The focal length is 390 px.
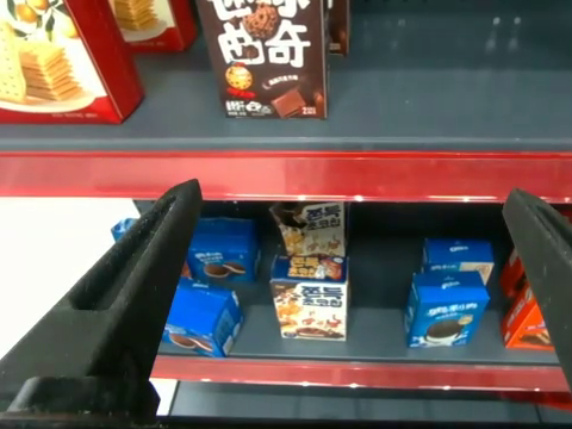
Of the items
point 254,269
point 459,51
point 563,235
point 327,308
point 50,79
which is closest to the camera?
point 563,235

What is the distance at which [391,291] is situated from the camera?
706 mm

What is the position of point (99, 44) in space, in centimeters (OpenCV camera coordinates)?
(-14.6, -13.4, 32.3)

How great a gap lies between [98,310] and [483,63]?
1.404 ft

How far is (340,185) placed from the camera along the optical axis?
0.32 m

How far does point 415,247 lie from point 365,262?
107 millimetres

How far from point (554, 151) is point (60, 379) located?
1.123 ft

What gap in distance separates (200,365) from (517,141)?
0.58m

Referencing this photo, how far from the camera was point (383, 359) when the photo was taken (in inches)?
24.54

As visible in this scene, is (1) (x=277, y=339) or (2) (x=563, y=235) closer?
(2) (x=563, y=235)

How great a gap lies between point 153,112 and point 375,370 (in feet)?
1.66

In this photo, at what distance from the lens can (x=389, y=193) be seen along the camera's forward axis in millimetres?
312

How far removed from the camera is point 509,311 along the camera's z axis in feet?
2.01

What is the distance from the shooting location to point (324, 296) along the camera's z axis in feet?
1.85

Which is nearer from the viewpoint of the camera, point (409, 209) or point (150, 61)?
point (150, 61)

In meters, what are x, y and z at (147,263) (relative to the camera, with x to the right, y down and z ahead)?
(-0.031, 0.011, 0.092)

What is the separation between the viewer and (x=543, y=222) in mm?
97

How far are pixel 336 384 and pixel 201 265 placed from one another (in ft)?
1.04

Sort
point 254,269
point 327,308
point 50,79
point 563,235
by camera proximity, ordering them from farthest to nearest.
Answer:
1. point 254,269
2. point 327,308
3. point 50,79
4. point 563,235

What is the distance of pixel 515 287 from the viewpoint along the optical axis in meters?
0.62

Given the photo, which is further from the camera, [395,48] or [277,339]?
[277,339]

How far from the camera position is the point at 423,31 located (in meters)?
0.45

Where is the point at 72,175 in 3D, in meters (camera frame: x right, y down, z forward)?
(-0.181, -0.033, 0.350)
